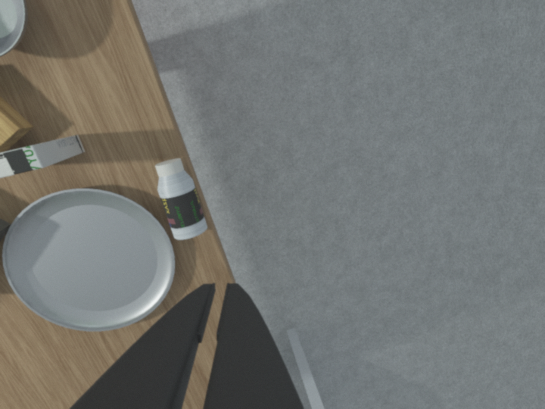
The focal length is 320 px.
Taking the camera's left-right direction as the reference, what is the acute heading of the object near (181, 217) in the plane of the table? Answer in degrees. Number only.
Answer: 78
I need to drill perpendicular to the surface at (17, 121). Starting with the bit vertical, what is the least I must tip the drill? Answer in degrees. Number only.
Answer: 89
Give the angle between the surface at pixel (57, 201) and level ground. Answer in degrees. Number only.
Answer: 21
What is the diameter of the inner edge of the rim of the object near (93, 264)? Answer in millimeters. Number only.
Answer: 192
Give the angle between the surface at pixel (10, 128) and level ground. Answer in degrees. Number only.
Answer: 0
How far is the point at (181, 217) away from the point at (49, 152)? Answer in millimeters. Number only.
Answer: 142
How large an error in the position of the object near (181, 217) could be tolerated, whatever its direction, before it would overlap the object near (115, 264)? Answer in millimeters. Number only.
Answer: 9
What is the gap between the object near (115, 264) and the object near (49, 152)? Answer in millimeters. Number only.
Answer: 35
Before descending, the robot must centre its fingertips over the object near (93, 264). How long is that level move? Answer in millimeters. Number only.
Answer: 195
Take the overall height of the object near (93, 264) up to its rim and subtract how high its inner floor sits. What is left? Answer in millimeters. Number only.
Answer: 11
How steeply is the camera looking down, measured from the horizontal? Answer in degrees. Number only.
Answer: 70
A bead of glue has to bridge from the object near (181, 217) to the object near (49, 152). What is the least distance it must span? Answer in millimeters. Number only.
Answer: 81
